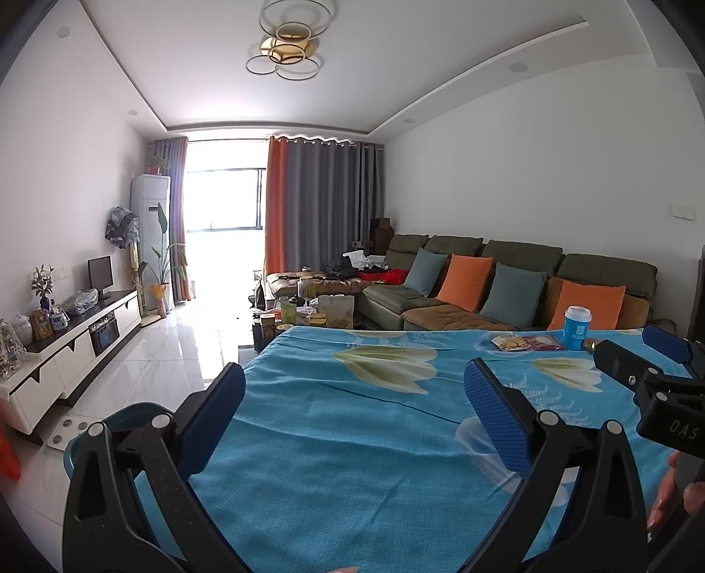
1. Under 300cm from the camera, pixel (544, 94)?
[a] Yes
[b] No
[a]
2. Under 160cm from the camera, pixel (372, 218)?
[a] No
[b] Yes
[a]
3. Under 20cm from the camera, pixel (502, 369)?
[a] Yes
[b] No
[b]
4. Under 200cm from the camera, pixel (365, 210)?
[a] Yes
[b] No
[b]
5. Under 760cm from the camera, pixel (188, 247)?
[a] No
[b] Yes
[b]
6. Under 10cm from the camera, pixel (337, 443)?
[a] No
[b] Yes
[a]
